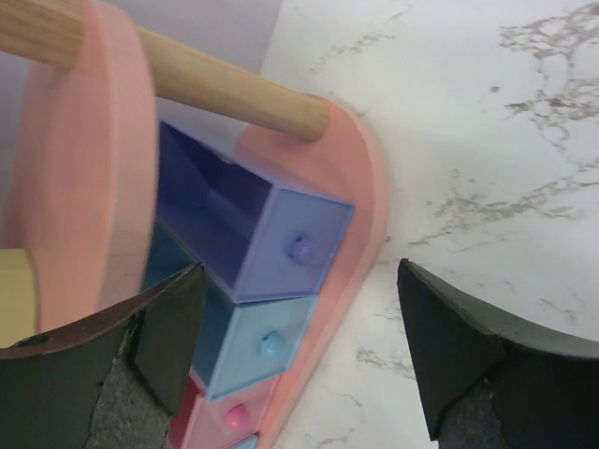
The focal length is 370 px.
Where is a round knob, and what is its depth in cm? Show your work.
Pixel: (238, 416)
Opposite edges: (226, 424), (249, 413)
Size in pixels = sqrt((249 - 226)^2 + (424 - 413)^2) = 25 px
Physical size ≈ 1.8 cm
Distance = focal length * physical size / size in pixels = 370 * 1.8 / 25 = 26.6 cm
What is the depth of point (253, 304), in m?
0.230
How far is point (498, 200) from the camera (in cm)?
22.0
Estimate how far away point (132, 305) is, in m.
0.098
